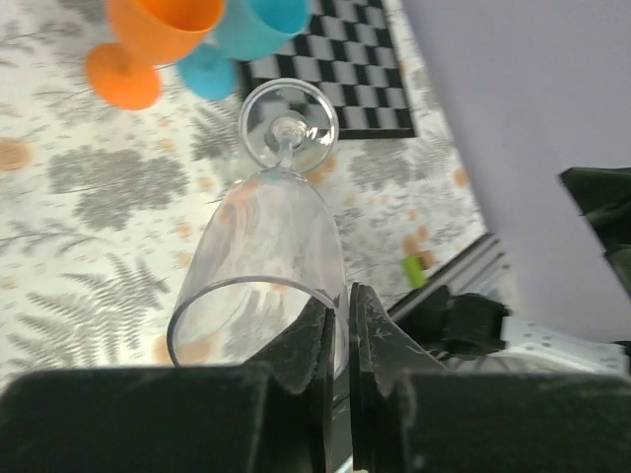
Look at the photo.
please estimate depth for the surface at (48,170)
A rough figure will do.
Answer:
43 centimetres
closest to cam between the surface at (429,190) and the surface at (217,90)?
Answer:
the surface at (217,90)
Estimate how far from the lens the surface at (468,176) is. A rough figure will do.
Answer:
84 centimetres
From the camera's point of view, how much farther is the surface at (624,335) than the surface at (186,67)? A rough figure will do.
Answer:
22 centimetres
